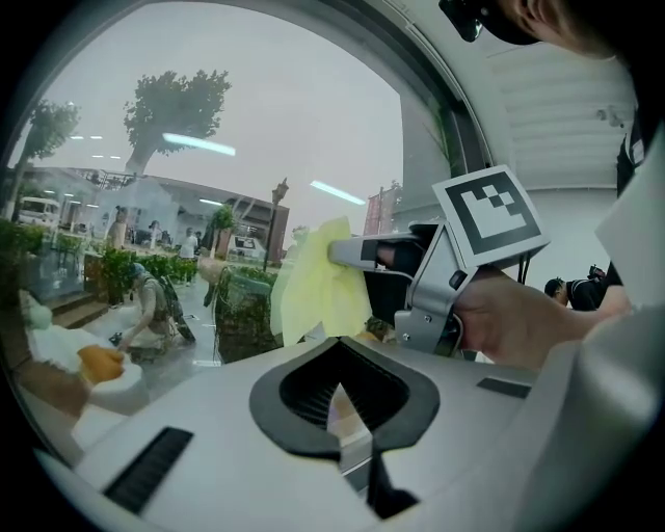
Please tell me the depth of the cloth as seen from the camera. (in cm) 18.3 cm.
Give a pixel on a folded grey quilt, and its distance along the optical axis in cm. I don't see a folded grey quilt.
